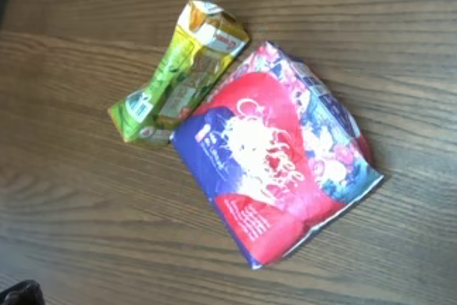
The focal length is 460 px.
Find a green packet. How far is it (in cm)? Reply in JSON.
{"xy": [210, 37], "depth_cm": 37.5}
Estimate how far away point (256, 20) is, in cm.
41.4
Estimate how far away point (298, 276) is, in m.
0.381
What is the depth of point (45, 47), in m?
0.528
